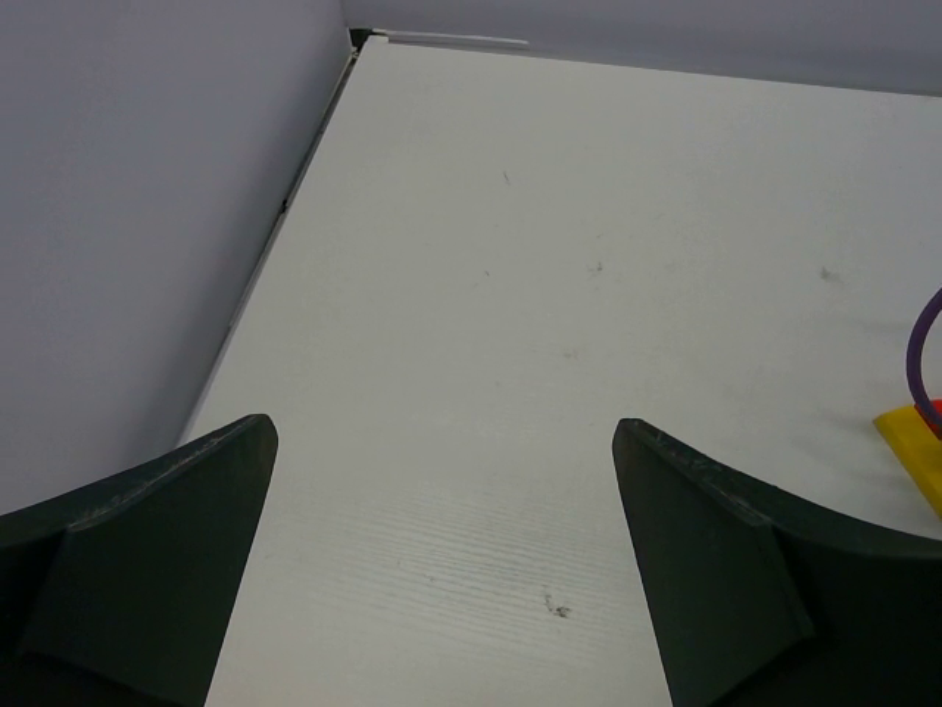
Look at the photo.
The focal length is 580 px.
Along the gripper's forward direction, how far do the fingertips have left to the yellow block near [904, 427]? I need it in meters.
Close to 0.138 m.
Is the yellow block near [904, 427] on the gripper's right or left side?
Right, I think.
